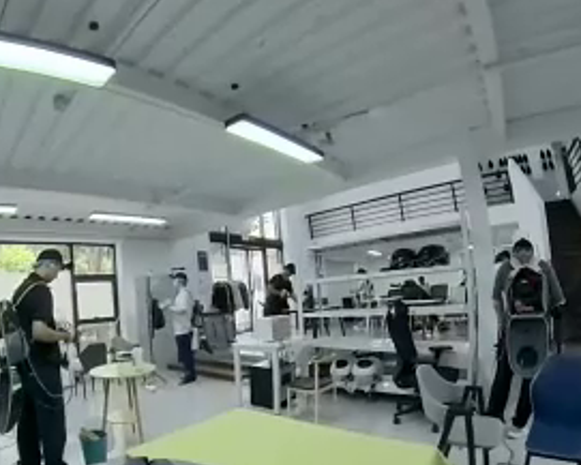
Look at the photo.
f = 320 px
Which is the closer of the two, the surface at [352, 202] or the surface at [221, 431]?
That would be the surface at [221, 431].
Between the surface at [337, 163] and the surface at [35, 339], which is at greater depth?
Farther: the surface at [337, 163]
The surface at [352, 202] is how far from the surface at [35, 339] (m)?
About 7.18 m.
